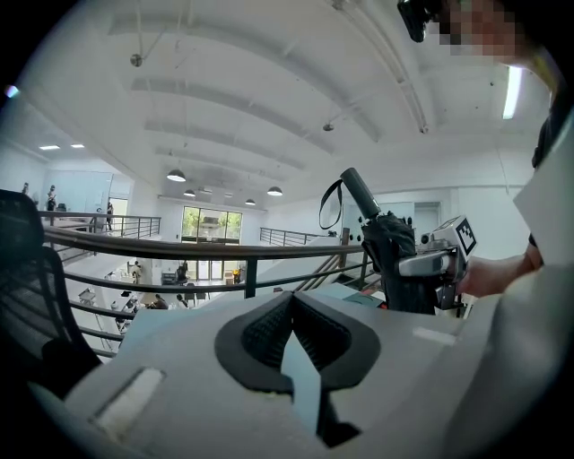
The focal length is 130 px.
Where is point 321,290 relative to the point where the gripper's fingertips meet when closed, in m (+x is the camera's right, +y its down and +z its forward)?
(0.210, 0.376, 0.718)

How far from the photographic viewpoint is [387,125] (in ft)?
7.541

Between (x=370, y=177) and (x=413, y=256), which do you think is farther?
(x=370, y=177)

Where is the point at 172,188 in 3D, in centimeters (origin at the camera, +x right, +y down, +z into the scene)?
(-544.1, -175.0, 511.1)

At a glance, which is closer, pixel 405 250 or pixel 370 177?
pixel 405 250

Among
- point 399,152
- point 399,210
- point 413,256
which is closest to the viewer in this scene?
point 413,256

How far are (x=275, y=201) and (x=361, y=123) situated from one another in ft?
16.167

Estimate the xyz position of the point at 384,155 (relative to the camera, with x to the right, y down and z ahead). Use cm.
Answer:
(263.5, -193.8, 302.2)

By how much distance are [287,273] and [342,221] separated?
386.9 centimetres

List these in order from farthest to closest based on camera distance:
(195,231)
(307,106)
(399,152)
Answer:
(195,231) → (399,152) → (307,106)

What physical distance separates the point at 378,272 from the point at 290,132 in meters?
3.839

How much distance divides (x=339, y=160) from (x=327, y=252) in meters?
4.164

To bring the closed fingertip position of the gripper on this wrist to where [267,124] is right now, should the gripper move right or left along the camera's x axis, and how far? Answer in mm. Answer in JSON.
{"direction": "left", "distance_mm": 544}

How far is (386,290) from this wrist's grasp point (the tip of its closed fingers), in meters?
0.194

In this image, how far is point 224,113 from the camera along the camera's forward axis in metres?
2.561

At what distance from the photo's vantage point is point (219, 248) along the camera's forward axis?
63.1 cm

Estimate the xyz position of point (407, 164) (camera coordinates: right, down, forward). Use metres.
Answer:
(3.002, -1.550, 2.582)

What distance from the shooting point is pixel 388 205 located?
4.120 m

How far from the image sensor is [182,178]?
9.747 ft

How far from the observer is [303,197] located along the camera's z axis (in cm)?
535.5

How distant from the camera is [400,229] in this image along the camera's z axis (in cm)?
17.2

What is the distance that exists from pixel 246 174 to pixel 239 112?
2997 mm

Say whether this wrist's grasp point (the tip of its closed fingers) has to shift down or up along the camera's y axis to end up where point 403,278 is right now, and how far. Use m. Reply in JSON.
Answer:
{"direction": "down", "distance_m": 0.024}

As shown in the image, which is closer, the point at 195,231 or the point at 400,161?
the point at 400,161

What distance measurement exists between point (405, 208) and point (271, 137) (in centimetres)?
483.1

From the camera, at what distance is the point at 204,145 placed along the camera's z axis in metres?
3.573

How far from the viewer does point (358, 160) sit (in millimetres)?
3643
